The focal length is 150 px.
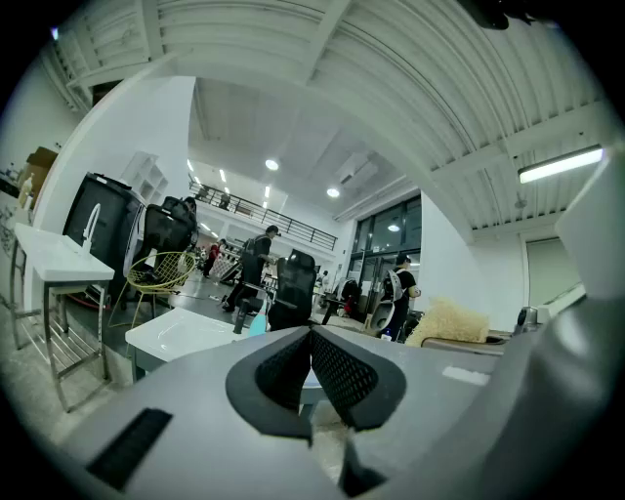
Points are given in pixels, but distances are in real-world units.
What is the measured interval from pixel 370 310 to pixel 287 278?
12.443ft

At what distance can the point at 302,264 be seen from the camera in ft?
5.21

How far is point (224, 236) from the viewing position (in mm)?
5301

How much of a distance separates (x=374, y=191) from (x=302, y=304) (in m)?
5.25

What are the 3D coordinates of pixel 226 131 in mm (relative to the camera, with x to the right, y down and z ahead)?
(-3318, -4677, 4340)

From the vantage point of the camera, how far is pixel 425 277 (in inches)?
114.41

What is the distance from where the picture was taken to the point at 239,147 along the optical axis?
501.4 centimetres

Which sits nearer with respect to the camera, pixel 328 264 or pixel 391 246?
pixel 391 246

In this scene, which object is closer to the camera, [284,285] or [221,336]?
[221,336]

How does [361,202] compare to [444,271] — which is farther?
[361,202]

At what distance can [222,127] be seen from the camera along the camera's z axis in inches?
164.87

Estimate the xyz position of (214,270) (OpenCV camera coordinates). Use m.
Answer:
(-3.176, 0.658, 4.323)

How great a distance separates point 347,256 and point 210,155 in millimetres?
7270

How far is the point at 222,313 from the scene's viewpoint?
6.575 ft

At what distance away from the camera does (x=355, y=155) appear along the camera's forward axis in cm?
423.4

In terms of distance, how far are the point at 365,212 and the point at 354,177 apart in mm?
1486

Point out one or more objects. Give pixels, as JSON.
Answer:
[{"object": "sponge", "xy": [451, 323]}]

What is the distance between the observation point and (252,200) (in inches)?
238.95
